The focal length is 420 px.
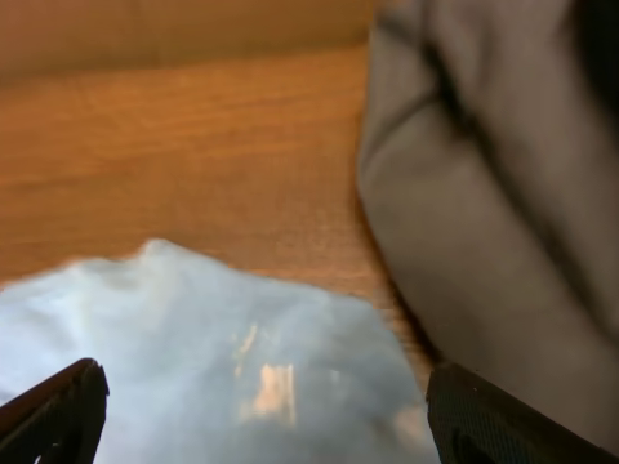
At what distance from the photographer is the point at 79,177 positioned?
0.216 meters

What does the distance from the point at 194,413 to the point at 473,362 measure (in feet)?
0.356

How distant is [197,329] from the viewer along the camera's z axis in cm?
18.1

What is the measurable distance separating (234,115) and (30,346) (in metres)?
0.154

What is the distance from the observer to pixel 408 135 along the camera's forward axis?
0.174m

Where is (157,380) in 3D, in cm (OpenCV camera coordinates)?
(-6.5, 6.4, 17.3)

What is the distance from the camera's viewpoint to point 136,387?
17.2cm

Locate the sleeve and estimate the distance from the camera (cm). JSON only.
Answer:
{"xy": [179, 337], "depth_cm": 18.0}

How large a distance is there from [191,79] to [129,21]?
0.045 meters

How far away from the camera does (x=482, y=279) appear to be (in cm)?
13.8

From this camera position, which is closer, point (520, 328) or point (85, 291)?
point (520, 328)

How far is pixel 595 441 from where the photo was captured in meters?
0.112

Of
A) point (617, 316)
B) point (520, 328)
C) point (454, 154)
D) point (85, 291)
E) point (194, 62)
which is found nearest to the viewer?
point (617, 316)

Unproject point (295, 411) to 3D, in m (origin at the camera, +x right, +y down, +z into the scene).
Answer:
(-0.006, 0.072, 0.167)

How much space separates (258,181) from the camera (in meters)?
0.212

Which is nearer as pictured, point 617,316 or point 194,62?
point 617,316

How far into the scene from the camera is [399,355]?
174 millimetres

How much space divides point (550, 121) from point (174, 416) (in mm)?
167
